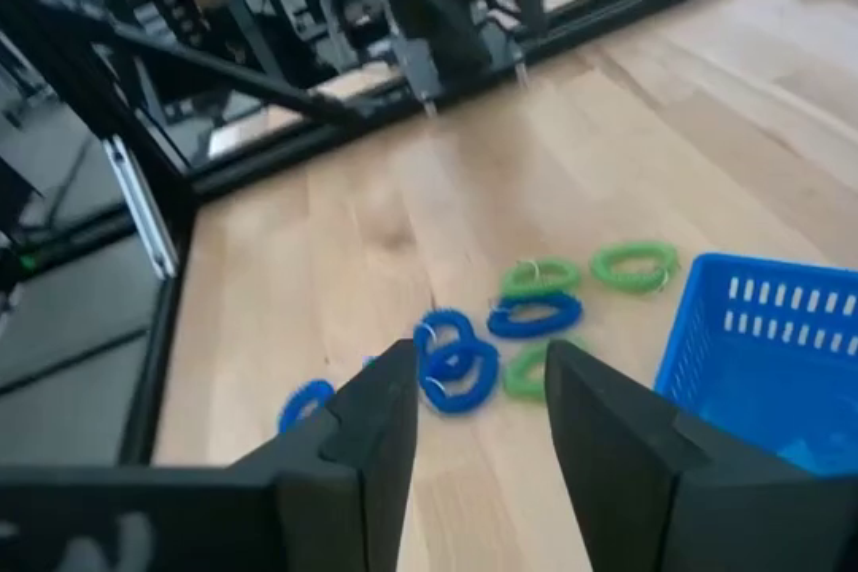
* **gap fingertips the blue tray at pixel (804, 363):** 24.1 cm
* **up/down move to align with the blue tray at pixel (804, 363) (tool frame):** down: 7.6 cm
